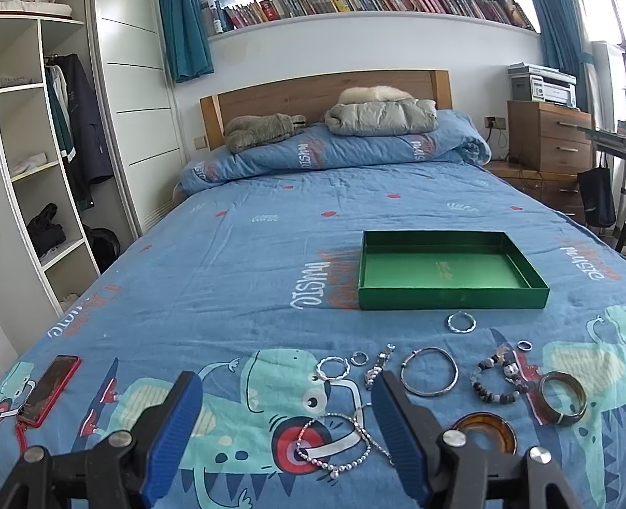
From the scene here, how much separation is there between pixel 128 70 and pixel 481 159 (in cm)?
193.8

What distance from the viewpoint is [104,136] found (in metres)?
1.252

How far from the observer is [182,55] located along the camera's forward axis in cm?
162.3

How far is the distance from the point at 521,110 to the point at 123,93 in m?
2.313

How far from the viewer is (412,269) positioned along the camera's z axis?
0.531 m

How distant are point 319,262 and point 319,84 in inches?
60.97

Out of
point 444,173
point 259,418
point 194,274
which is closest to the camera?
point 259,418

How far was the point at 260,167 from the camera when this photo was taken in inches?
58.30

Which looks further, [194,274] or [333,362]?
[194,274]

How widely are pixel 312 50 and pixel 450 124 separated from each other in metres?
0.945

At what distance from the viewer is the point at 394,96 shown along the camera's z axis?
1479mm

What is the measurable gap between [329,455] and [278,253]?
1.500 ft

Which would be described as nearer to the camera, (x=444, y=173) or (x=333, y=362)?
(x=333, y=362)

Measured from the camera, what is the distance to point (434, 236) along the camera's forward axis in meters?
0.598

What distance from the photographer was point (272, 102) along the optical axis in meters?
1.801

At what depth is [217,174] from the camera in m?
1.478

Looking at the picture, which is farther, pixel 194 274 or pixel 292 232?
pixel 292 232

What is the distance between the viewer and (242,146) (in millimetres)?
1470

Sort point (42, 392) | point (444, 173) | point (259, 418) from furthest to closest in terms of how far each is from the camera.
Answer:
point (444, 173) → point (42, 392) → point (259, 418)

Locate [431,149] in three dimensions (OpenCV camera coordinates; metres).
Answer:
(0.570, -0.512, 1.402)

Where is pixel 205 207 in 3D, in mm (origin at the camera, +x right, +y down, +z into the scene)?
(-408, -188, 1166)

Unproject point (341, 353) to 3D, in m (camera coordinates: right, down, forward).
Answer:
(0.037, 0.122, 0.380)

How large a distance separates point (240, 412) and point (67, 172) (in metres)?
1.355
